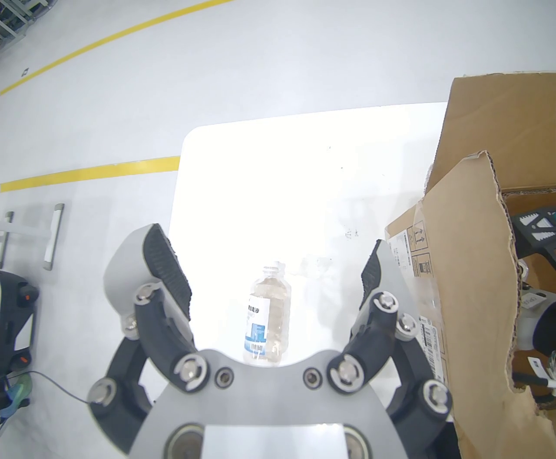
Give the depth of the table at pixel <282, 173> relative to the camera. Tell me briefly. About 0.46 metres.
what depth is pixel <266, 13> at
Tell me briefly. Approximately 1.38 metres.
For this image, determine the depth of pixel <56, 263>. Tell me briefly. 1.35 metres, roughly.
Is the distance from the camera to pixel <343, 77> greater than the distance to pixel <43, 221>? no
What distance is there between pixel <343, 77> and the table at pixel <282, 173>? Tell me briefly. It comes to 1.11 metres.
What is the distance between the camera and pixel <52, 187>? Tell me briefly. Roughly 1.52 metres from the viewpoint.
